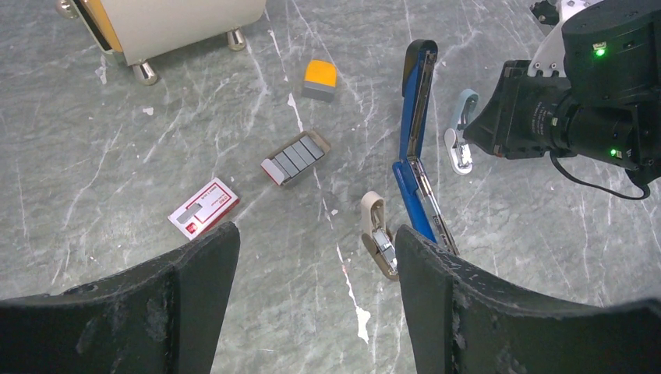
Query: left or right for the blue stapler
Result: Should be right.
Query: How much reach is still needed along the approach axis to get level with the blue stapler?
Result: 16.6 centimeters more.
